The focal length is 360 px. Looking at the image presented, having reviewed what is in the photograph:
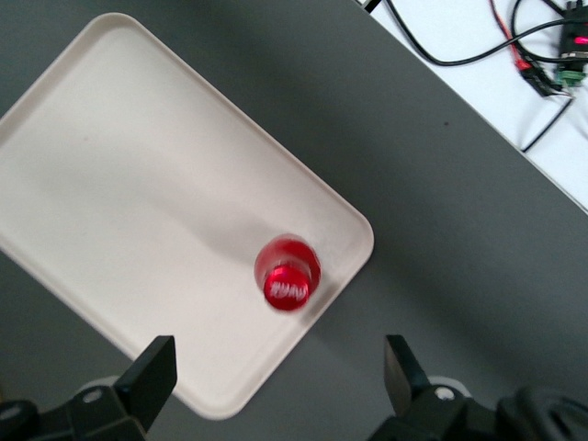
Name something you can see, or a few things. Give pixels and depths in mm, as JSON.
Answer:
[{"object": "tray", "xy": [138, 211], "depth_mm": 374}]

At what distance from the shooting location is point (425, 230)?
0.392 metres

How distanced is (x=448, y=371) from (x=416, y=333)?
0.057 meters

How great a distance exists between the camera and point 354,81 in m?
0.389

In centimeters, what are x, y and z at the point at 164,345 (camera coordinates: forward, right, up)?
(13.2, -5.0, -4.7)

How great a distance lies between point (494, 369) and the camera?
1.293 feet

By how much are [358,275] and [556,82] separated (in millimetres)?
319

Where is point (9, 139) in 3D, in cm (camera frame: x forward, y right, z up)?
(36.8, -30.3, 8.6)

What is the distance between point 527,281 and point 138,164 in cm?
44.9

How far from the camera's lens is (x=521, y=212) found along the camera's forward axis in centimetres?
39.8

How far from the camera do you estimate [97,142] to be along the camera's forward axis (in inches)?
14.68

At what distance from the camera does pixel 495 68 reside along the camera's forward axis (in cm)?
40.1

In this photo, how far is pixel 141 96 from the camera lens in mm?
376

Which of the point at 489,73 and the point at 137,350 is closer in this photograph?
the point at 137,350

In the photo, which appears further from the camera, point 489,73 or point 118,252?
point 489,73

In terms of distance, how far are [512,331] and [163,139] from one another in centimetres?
44.0

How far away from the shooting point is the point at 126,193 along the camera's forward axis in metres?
0.374
